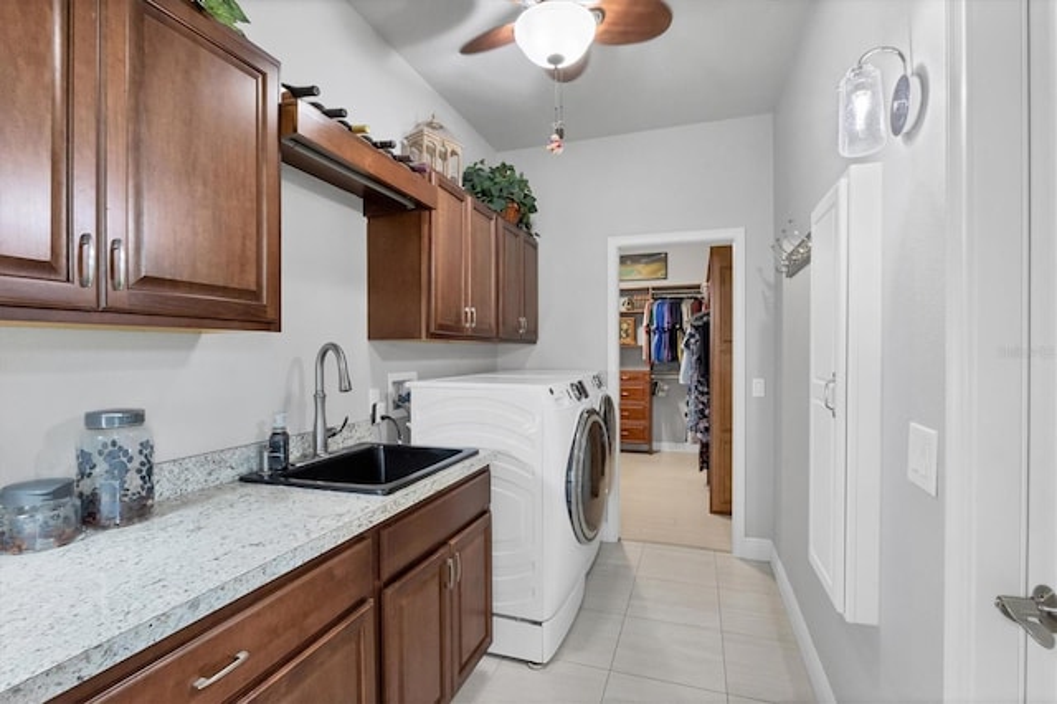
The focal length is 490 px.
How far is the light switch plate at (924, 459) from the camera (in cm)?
105.9
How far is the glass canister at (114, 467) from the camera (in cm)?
115.3
